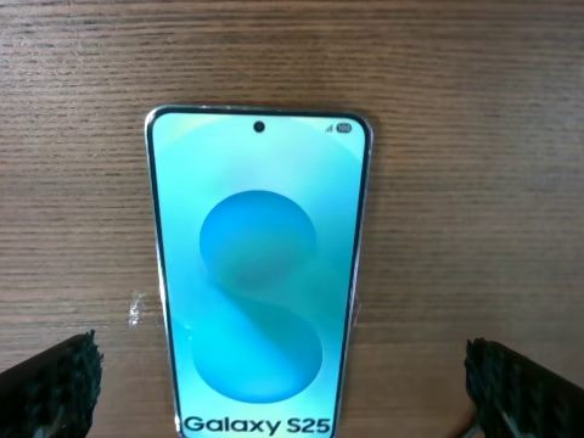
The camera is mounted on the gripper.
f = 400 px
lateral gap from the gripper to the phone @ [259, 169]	left 10 mm
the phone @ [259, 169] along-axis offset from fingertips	50 mm
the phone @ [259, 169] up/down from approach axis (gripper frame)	up 31 mm
